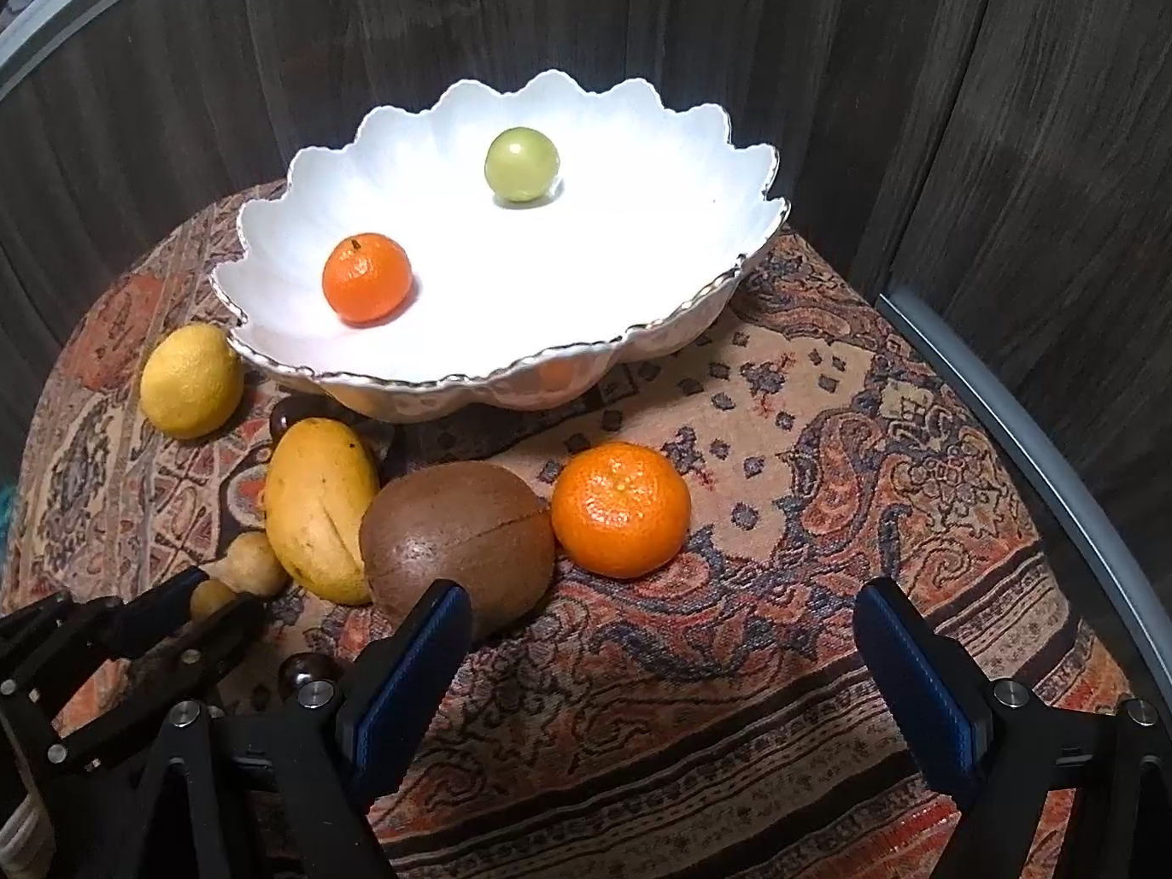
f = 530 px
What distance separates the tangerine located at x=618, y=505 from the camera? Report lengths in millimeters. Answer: The tangerine located at x=618, y=505 appears at a camera distance of 160 millimeters.
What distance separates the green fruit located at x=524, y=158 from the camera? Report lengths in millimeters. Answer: The green fruit located at x=524, y=158 appears at a camera distance of 272 millimeters.
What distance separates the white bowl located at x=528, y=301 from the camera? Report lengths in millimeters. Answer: The white bowl located at x=528, y=301 appears at a camera distance of 252 millimeters.
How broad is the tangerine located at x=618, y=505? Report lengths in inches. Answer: Measured across, the tangerine located at x=618, y=505 comes to 1.7 inches.
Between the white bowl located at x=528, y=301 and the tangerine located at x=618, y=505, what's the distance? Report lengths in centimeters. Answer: The white bowl located at x=528, y=301 and the tangerine located at x=618, y=505 sit about 13.9 centimeters from each other.
